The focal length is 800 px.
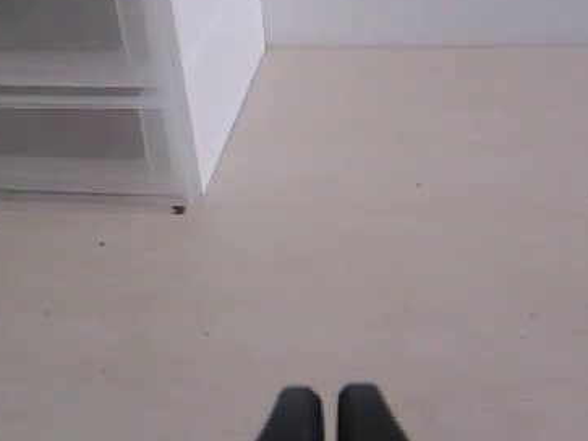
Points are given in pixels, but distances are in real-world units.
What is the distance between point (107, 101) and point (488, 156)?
238 mm

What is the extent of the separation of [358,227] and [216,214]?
87mm

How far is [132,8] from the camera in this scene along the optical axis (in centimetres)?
43.0

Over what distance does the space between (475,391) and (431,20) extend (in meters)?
0.385

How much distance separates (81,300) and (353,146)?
0.208m

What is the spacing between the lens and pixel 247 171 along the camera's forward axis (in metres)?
0.518

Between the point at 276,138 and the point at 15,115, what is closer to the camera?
the point at 15,115

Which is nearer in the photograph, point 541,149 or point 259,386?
point 259,386

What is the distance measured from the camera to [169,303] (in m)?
0.414

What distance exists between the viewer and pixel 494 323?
38.2 centimetres

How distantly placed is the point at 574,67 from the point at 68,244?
398 mm

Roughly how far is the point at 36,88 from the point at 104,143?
4.8 centimetres

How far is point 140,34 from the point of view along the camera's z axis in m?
0.438

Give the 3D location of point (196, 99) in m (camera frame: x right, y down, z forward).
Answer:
(-0.057, -0.071, 0.477)

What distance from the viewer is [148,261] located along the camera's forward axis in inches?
17.55

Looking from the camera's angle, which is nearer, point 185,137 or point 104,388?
point 104,388

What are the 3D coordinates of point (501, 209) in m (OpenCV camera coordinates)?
(0.121, -0.006, 0.461)

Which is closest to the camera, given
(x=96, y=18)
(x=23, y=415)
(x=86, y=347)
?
(x=23, y=415)

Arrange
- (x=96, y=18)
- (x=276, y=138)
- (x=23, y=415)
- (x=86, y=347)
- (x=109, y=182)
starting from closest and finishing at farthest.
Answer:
(x=23, y=415), (x=86, y=347), (x=96, y=18), (x=109, y=182), (x=276, y=138)

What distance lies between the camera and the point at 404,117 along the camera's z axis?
0.564 metres

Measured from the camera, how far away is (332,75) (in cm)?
63.1

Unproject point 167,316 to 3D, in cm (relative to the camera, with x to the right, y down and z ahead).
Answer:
(-6.3, 4.9, 40.6)

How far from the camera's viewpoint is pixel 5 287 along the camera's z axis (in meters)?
0.436
